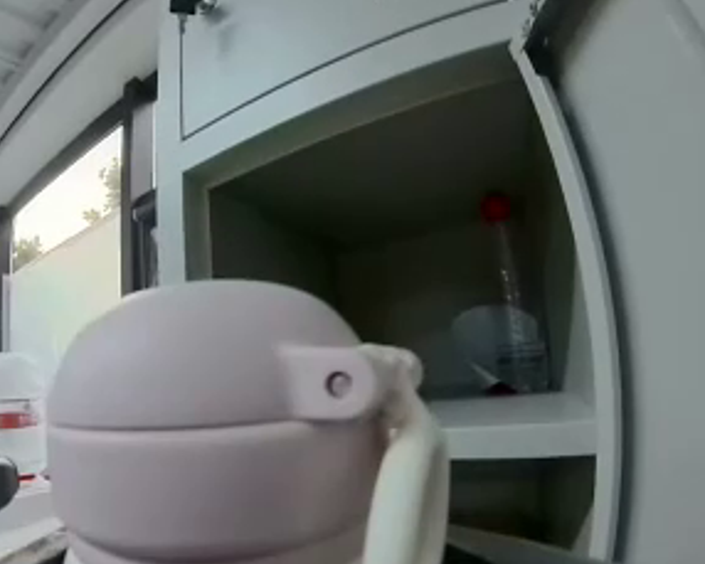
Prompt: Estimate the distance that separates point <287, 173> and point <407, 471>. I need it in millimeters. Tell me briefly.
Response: Close to 327 millimetres.

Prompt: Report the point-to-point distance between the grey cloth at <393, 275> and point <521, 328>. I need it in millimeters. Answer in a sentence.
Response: I can't find the grey cloth in this picture.

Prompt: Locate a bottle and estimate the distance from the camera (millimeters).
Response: <499, 311>, 472 millimetres

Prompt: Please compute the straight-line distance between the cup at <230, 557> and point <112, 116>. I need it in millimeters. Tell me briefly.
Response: approx 2127 millimetres

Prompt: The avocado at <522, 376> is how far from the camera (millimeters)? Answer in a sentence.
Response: The camera can't see the avocado from here.

